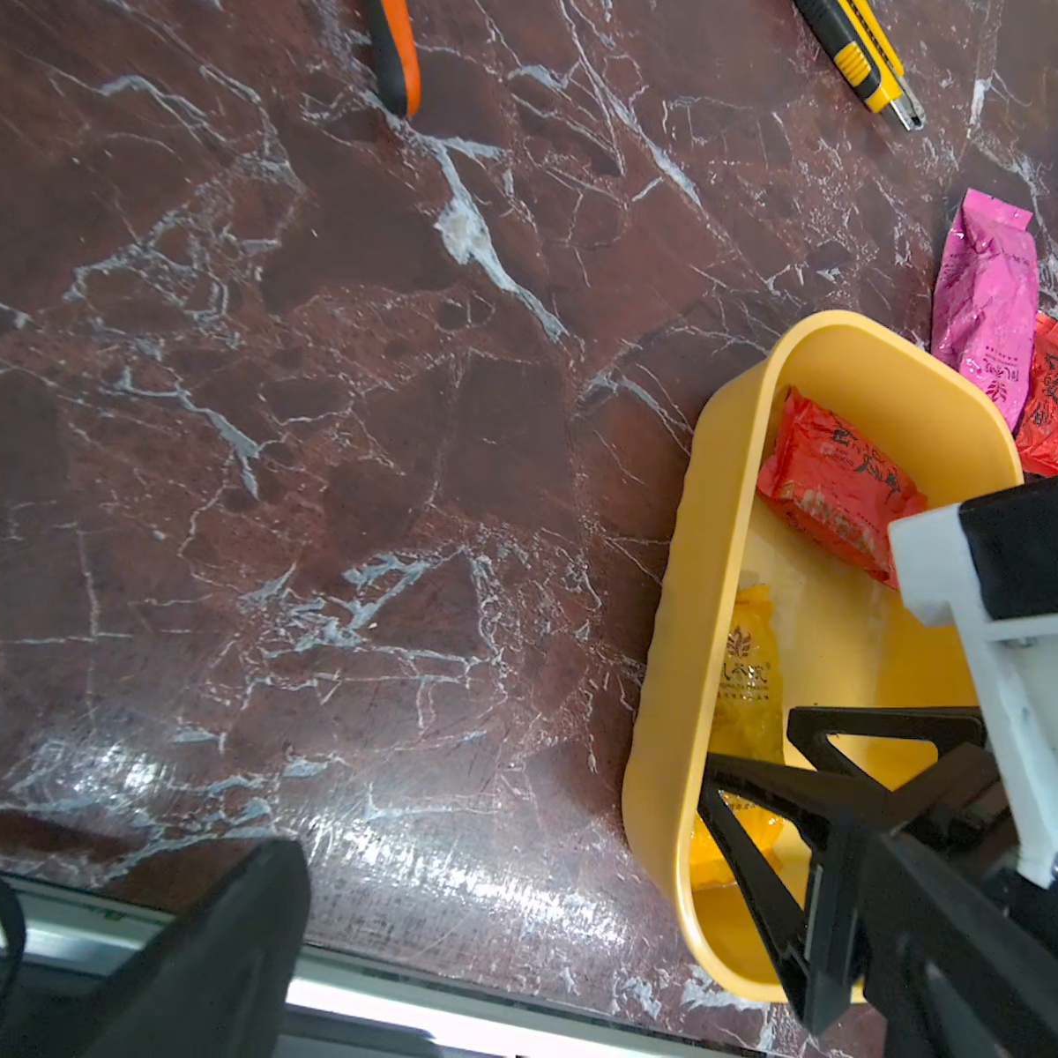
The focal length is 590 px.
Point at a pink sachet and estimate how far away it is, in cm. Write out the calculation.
Location: (987, 270)
Endpoints: (932, 303), (1036, 314)
Size in the image = sqrt((1036 - 932)^2 + (314 - 303)^2) = 105 px
Physical size: about 6.0 cm
Distance = focal length * physical size / size in the image = 590 * 6.0 / 105 = 33.7 cm
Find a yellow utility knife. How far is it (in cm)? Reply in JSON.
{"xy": [864, 53], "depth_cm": 32.6}
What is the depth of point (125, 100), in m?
0.197
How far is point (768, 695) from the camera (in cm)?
25.1
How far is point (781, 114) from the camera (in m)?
0.320
